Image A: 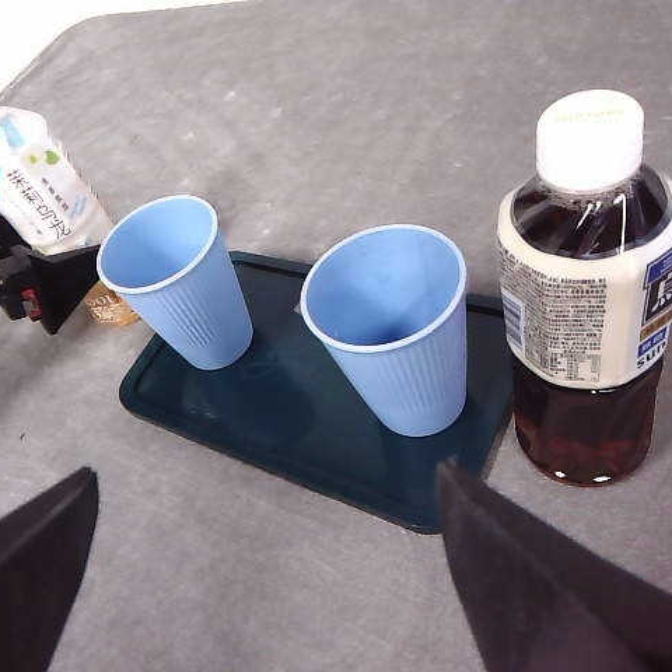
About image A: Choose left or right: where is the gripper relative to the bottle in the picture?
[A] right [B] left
B
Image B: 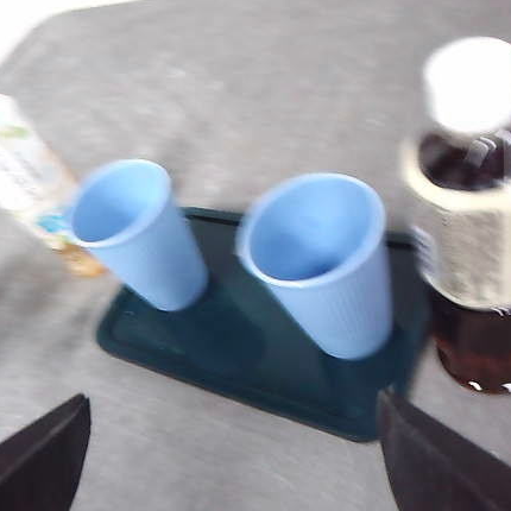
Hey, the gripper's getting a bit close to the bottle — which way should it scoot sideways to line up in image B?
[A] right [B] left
A
